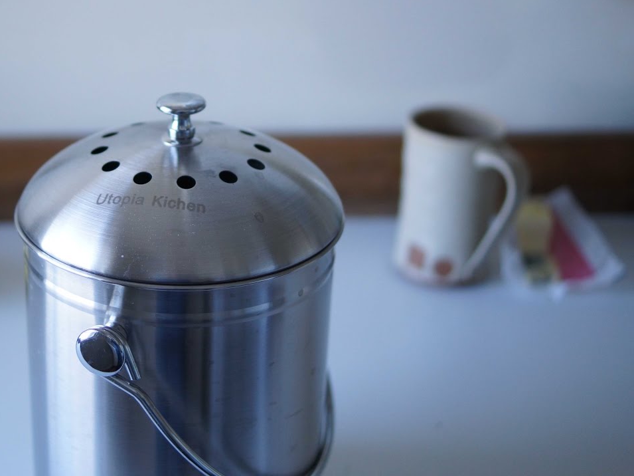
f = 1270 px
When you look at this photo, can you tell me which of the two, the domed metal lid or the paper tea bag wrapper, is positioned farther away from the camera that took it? the paper tea bag wrapper
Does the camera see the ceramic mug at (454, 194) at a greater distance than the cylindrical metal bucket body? yes
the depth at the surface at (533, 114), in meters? approximately 1.118 m
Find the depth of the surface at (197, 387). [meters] approximately 0.704 m
